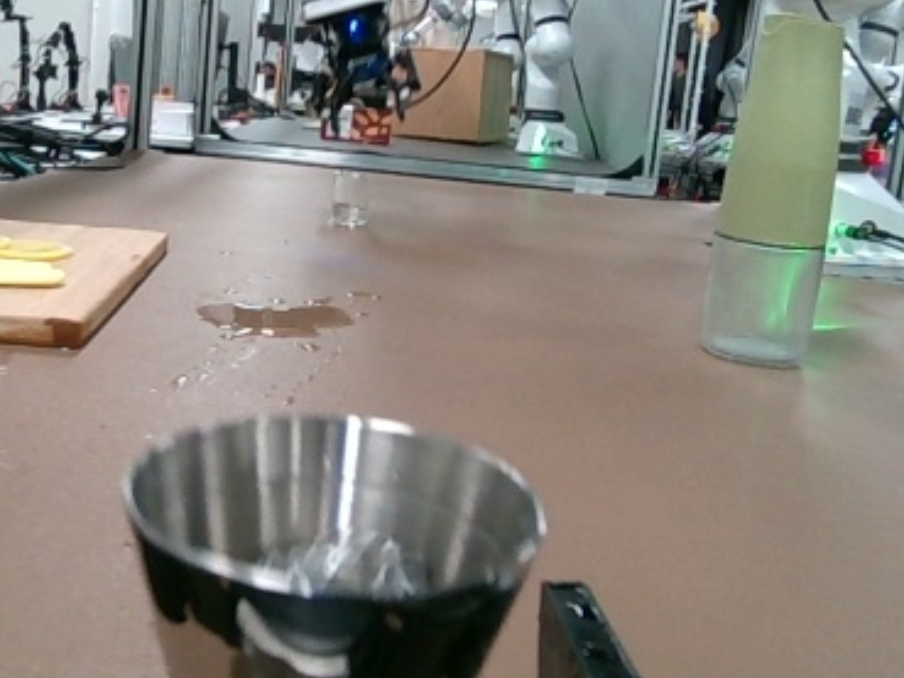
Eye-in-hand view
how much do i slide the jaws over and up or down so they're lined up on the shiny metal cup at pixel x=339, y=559 right 1.3 cm; up 0.9 cm
